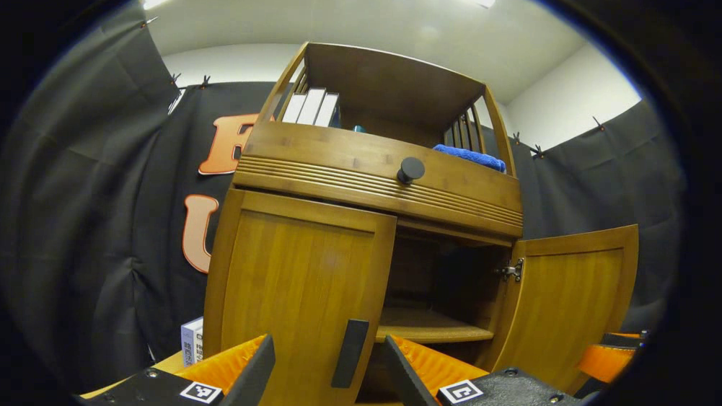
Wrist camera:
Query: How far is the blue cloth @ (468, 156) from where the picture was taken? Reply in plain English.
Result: Close to 46.0 centimetres.
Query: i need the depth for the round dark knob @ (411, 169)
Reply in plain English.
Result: About 35.1 centimetres from the camera.
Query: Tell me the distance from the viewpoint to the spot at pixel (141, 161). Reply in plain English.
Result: Close to 61.4 centimetres.
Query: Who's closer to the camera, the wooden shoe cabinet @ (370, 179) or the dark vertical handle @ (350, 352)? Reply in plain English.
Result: The dark vertical handle is nearer.
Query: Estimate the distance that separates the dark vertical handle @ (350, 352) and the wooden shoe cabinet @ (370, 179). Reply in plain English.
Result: 30.2 centimetres or so.
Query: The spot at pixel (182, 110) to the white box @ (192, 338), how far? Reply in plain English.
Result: I'd say 107.9 centimetres.
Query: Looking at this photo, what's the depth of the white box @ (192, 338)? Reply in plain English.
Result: Approximately 32.2 centimetres.
